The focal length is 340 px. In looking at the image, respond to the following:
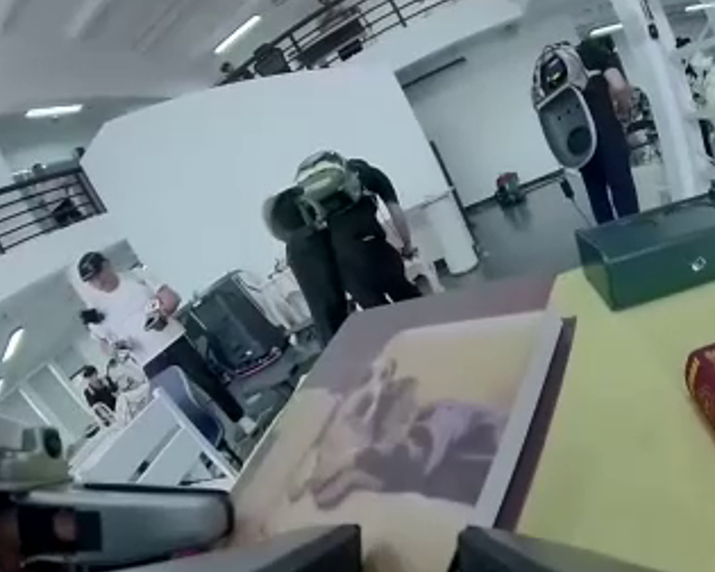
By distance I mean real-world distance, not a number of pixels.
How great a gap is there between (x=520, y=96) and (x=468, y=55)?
1.012 m

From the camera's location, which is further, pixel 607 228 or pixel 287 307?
pixel 287 307

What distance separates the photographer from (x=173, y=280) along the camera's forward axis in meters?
4.453

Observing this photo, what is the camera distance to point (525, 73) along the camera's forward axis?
4.698 meters

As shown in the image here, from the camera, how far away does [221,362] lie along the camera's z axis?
12.749 feet

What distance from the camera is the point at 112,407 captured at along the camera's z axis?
12.081 feet

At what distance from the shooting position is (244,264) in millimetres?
4119

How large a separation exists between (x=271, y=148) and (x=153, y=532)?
388.7 cm

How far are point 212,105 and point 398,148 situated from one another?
6.770ft

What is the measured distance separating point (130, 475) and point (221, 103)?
377.8cm

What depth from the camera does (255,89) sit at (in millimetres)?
3416

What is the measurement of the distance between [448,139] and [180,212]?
4.038m

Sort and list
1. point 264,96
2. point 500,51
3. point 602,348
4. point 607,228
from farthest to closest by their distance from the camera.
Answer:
point 500,51 → point 264,96 → point 607,228 → point 602,348

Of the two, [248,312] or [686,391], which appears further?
[248,312]

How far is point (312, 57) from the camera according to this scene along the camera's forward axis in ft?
15.995

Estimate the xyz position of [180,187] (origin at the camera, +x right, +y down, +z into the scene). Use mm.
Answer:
(-2093, -1213, 3990)

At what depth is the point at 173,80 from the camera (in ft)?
21.270

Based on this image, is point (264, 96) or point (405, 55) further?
point (405, 55)

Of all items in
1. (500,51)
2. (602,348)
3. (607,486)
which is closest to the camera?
(607,486)

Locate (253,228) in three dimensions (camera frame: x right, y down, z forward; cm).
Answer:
(-117.6, -66.7, 393.8)

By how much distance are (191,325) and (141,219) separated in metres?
1.659

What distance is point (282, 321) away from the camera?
13.171 feet

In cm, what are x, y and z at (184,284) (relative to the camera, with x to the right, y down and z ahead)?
(-226.6, -7.3, 442.4)
